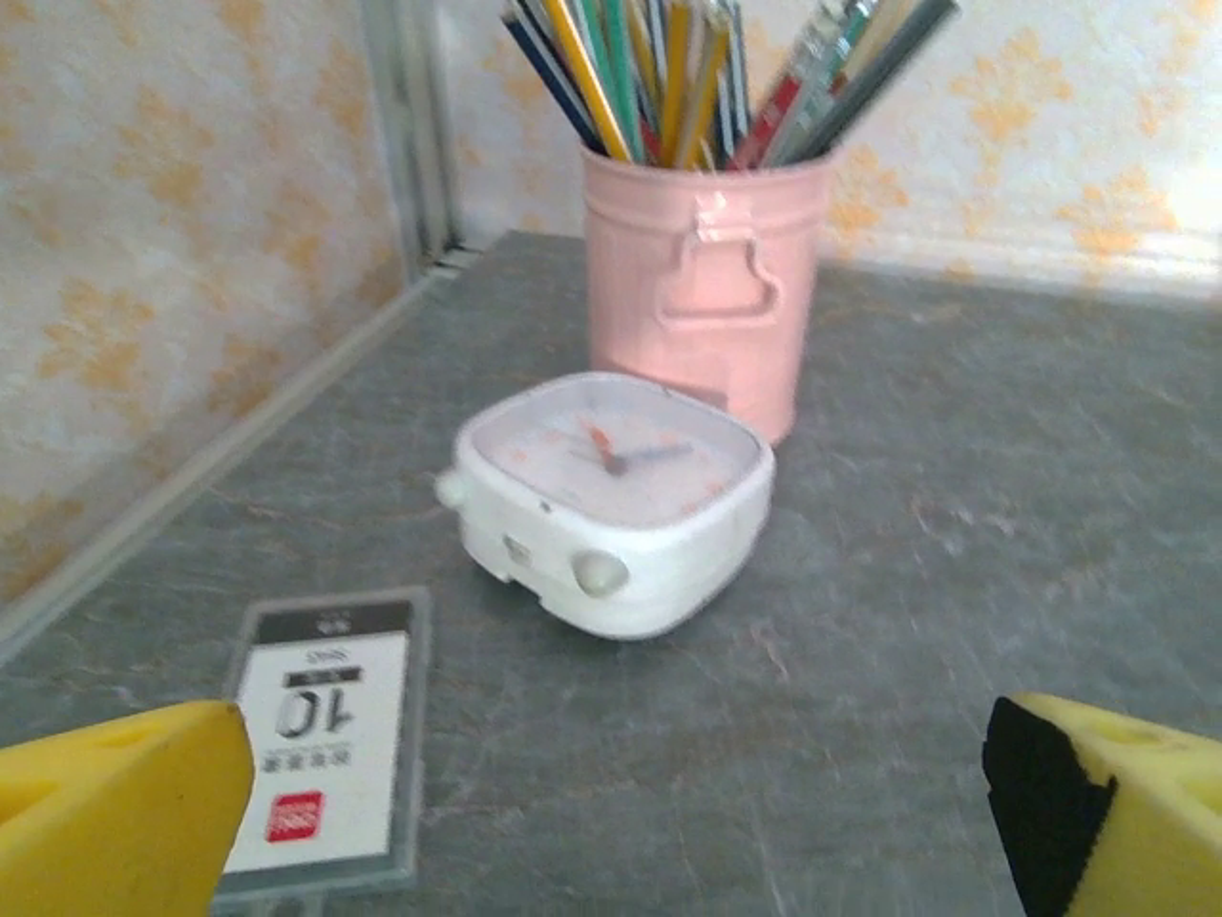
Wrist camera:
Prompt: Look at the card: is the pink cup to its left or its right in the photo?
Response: right

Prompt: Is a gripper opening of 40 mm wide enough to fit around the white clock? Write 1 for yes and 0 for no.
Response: 0

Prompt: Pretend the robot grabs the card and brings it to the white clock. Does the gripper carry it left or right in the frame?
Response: right

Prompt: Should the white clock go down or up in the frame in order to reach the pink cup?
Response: up

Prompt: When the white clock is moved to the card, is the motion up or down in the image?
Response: down

